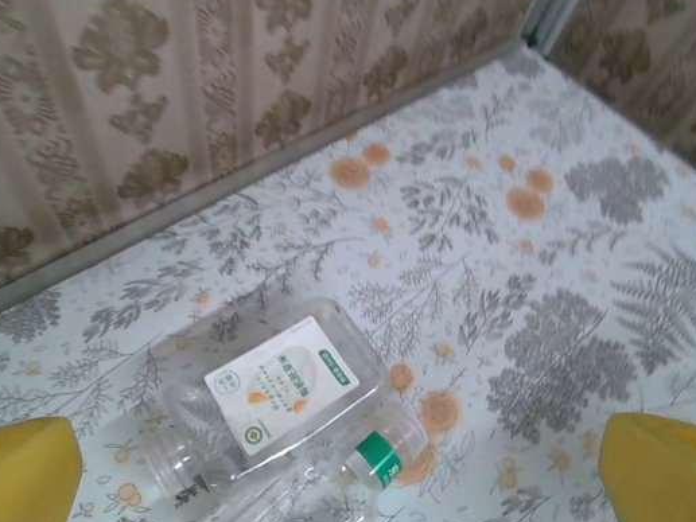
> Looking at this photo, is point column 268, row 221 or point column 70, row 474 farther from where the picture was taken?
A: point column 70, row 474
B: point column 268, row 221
B
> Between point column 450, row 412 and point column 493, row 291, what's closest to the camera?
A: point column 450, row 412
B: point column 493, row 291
A
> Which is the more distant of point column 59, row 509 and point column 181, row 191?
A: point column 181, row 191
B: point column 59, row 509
A
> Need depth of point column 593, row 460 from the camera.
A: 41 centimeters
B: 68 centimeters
A
